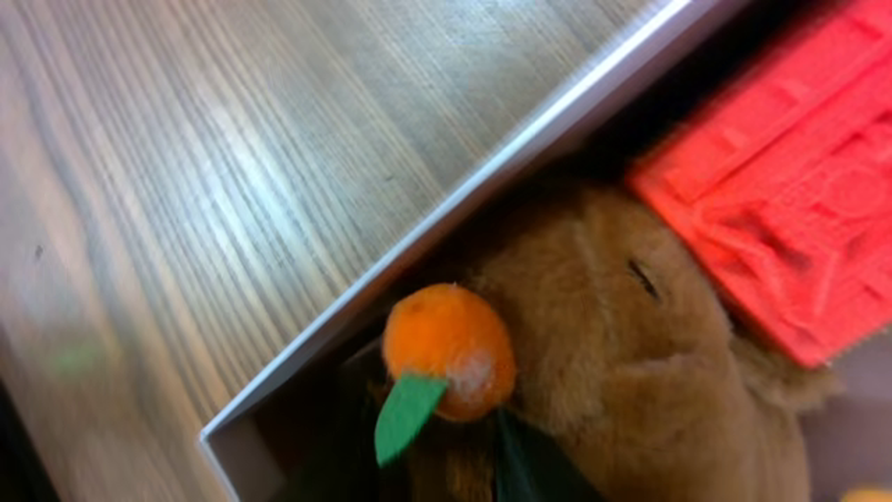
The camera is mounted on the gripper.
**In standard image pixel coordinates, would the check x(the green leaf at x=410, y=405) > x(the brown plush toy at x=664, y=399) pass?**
No.

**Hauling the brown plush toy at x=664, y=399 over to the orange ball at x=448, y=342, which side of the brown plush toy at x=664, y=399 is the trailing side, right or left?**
Right.

